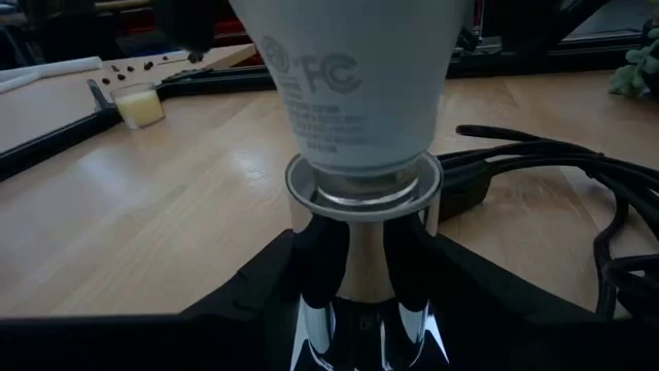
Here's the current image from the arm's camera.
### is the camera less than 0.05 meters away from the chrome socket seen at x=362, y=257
nope

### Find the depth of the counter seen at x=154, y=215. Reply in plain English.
I'd say 0.227 meters.

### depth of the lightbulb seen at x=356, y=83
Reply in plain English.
About 0.058 meters.

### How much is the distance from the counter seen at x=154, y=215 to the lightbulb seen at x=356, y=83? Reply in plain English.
Somewhere around 0.213 meters.

